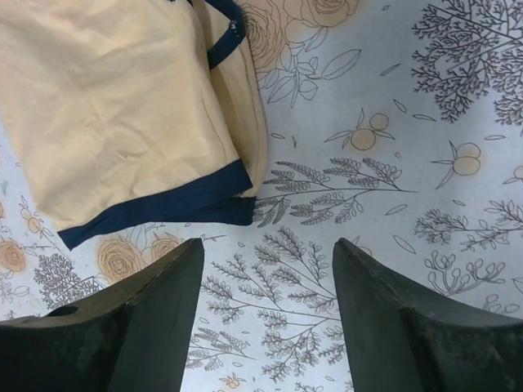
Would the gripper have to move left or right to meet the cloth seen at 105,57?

left

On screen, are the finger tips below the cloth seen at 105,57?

yes

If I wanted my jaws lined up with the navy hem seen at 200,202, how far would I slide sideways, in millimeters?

34 mm left

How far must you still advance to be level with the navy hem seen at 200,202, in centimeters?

about 3.6 cm

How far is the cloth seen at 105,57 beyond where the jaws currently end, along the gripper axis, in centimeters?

about 10.4 cm

